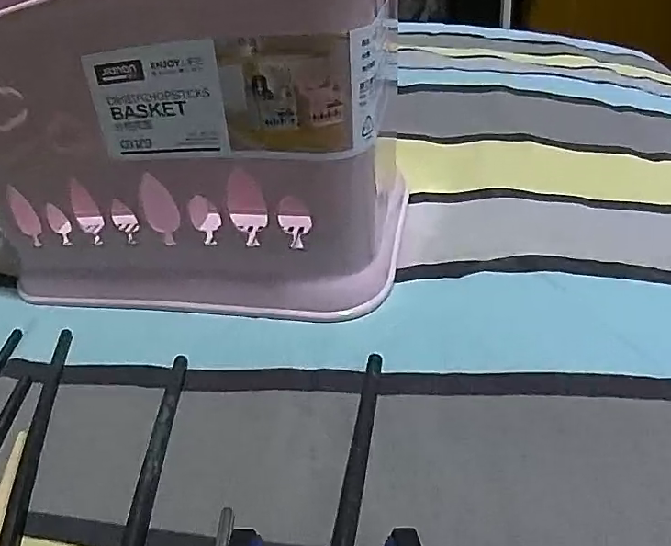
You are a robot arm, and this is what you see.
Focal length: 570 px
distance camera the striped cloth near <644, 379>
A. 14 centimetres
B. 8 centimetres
A.
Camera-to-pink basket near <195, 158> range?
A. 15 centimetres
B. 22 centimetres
A.
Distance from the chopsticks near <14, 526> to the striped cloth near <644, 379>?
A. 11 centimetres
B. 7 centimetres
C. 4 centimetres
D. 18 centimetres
D.
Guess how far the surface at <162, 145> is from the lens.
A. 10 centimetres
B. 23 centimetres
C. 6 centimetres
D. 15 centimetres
D.
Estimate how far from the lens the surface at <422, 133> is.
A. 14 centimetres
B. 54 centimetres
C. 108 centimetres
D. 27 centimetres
D.
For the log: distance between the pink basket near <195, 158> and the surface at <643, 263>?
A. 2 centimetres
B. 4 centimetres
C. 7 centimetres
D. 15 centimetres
D.
